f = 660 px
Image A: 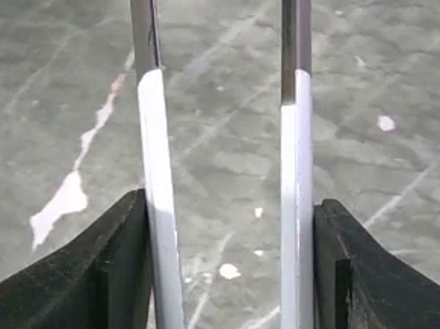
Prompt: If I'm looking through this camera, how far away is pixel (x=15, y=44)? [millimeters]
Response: about 313 millimeters

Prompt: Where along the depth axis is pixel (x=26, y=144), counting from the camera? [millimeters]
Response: about 308 millimeters

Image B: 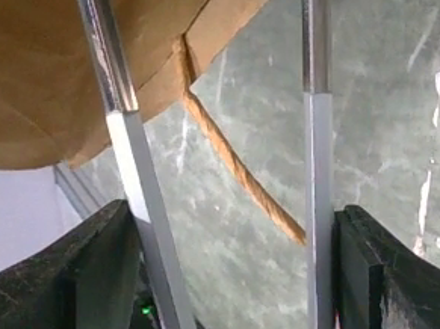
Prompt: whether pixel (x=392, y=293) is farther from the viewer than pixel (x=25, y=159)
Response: no

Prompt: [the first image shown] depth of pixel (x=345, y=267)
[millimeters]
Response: about 99 millimeters

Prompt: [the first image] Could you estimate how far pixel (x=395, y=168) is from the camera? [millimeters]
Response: about 284 millimeters

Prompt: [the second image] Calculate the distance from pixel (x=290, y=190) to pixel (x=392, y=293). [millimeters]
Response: about 204 millimeters

